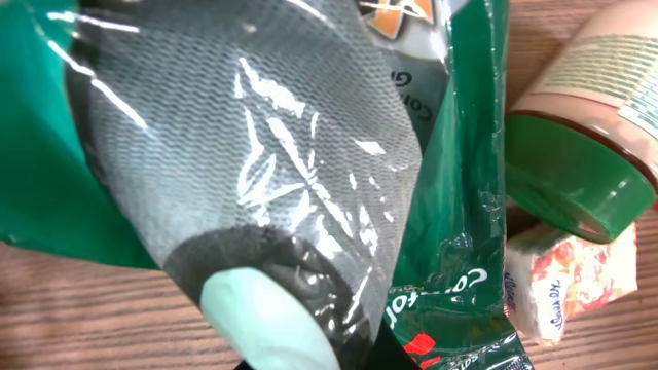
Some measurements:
The range offset of point (518, 89) beyond point (625, 131) is 0.056 m.
For point (535, 218) versus point (98, 283), closer to the camera is point (98, 283).
Between point (552, 102) and point (375, 342), the nearer to the camera turns out to be point (375, 342).
Looking through the camera, point (546, 84) is about 0.136 m away.
Between point (375, 342) and point (535, 218), the distance is 0.172 m.
